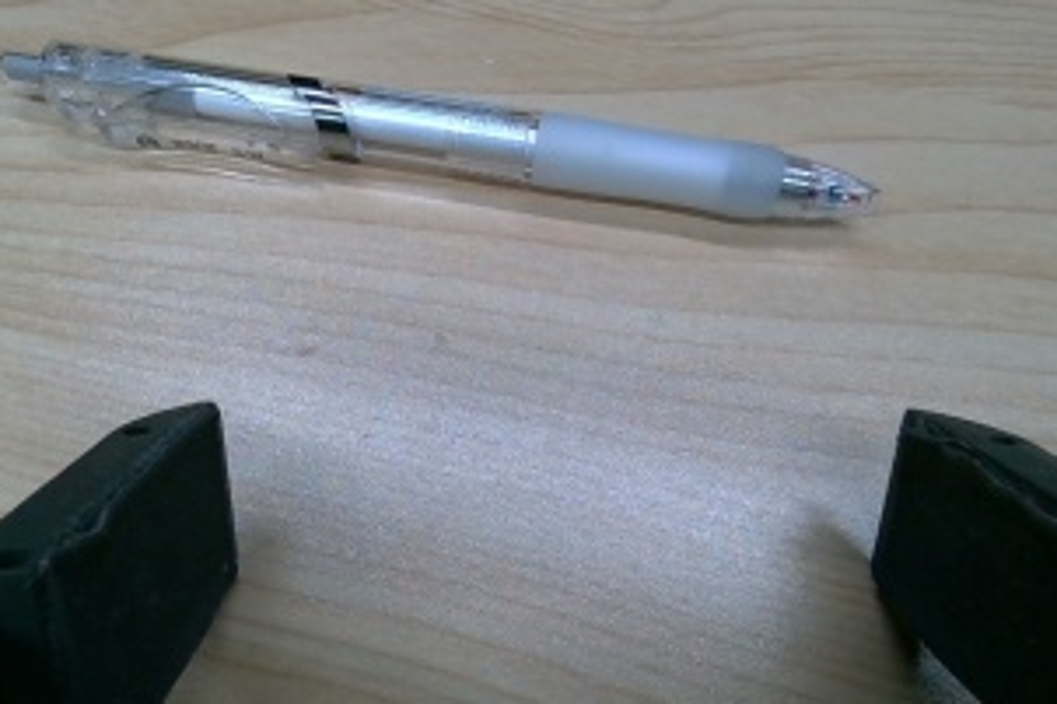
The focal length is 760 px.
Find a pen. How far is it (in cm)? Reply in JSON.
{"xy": [449, 138], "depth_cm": 12.2}
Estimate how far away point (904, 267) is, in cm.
12.1
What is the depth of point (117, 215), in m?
0.126
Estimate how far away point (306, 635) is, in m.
0.096
